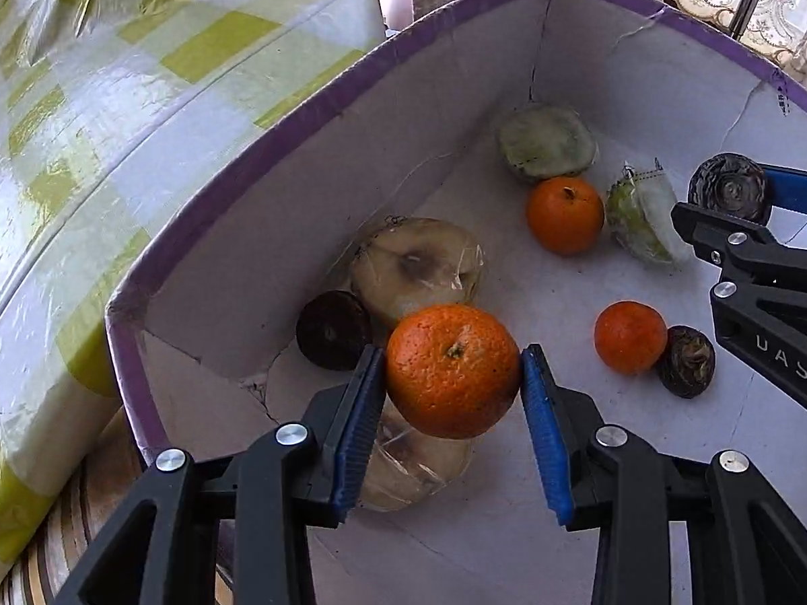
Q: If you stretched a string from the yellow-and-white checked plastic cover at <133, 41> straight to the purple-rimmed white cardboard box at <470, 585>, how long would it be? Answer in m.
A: 0.372 m
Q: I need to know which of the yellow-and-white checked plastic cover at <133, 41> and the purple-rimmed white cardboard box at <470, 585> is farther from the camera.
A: The yellow-and-white checked plastic cover
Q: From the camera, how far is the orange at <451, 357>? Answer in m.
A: 0.109 m
